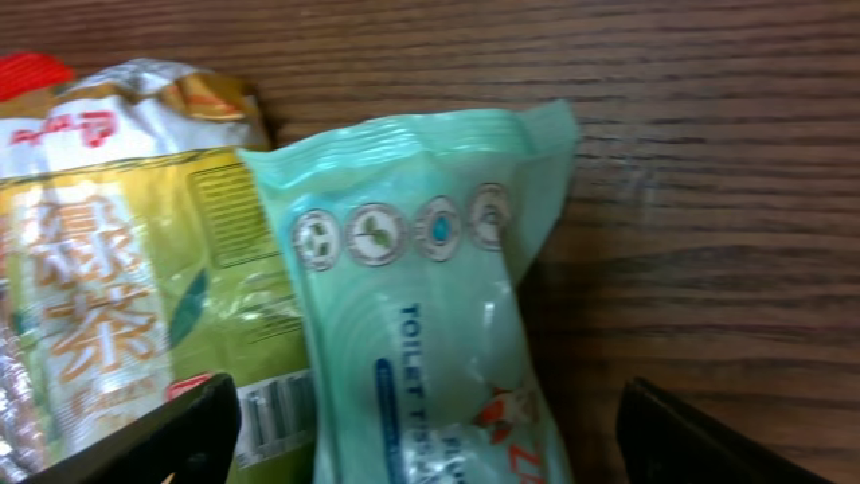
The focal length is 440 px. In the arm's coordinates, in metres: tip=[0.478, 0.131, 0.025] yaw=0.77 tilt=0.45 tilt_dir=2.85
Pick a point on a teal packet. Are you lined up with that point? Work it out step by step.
Teal packet: at (413, 200)
Spot straight below the gripper: (425, 400)
Offset right in the picture: about -0.004 m
Offset up in the picture: about 0.043 m
Picture right, in the arm's axes = (cos(yaw), sin(yaw)) = (cos(0.77), sin(0.77)) = (0.718, 0.696)
Picture up, in the arm's axes = (-sin(yaw), cos(yaw)) = (-0.696, 0.718)
Move = offset right * picture right + offset up * picture up = -0.004 * (0.718, 0.696) + 0.043 * (-0.696, 0.718) = (-0.033, 0.028) m
Target = tip + move = (0.478, 0.131) + (-0.033, 0.028) = (0.445, 0.159) m
Length of the move = sqrt((-0.033)^2 + 0.028^2) = 0.043 m
Lined up (within 0.02 m)? 0.043 >= 0.02, so no
